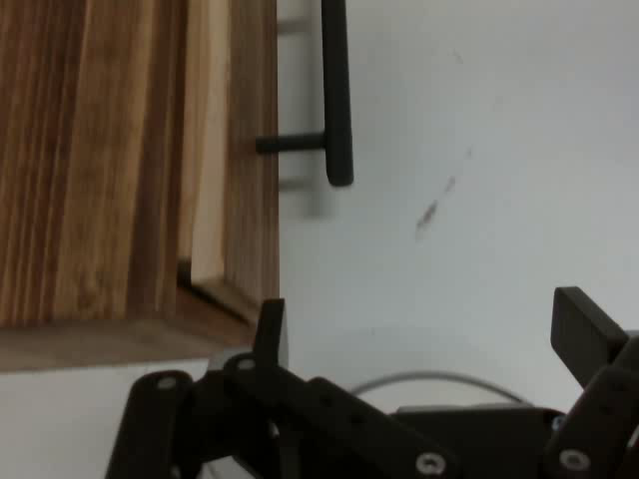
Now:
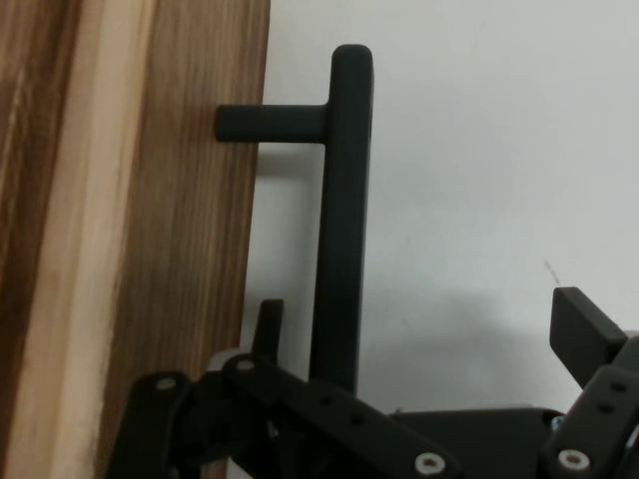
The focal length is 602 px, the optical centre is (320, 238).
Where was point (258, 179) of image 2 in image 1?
[278, 37]
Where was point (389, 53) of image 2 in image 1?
out of view
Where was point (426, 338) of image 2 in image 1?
[386, 104]
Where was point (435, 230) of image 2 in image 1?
[386, 49]
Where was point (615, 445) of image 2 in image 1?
on the gripper
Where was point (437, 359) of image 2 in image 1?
[393, 113]
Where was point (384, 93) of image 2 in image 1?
out of view
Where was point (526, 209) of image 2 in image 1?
[436, 31]
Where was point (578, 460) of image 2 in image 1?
on the gripper
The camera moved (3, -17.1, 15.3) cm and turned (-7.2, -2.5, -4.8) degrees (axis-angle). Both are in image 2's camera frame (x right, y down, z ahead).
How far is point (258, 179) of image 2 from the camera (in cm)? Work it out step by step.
In image 1: (278, 37)
Lens distortion: small
With the camera's turn undone = (278, 37) rotated by (7.2, 2.5, 4.8) degrees = (324, -53)
Shift in y = -53 − 179 = -232 px
Pixels from centre = -53 − 238 = -291 px
Depth = (focal length × move down − pixels from centre × move ahead) ÷ shift = (602 × (-17.1) − (-291) × 15.3) ÷ (-232) = (-10294.2 − (-4452.3)) ÷ (-232) = -5841.9 ÷ (-232) = 25.2 cm
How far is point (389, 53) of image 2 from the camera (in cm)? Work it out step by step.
In image 1: out of view, so can't triangulate
Estimated depth ≈ 26.0 cm
